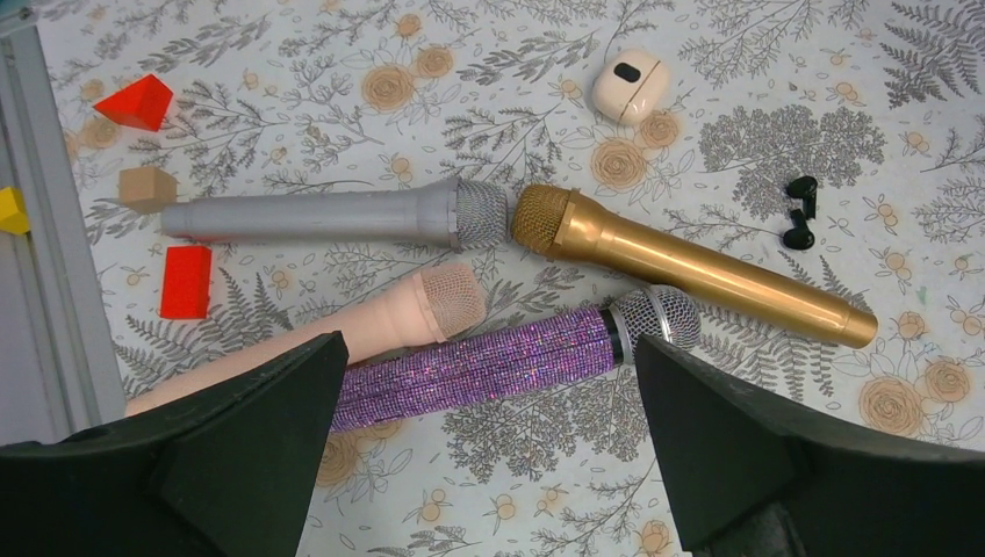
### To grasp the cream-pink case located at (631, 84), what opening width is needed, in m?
0.043 meters

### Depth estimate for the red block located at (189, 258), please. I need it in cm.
34.3 centimeters

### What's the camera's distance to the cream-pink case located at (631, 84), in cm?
34.5 centimeters

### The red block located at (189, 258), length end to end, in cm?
5.0 centimeters

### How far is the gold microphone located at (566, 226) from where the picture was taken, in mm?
302 millimeters

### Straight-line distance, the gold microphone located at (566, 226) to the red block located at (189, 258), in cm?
25.8 centimeters

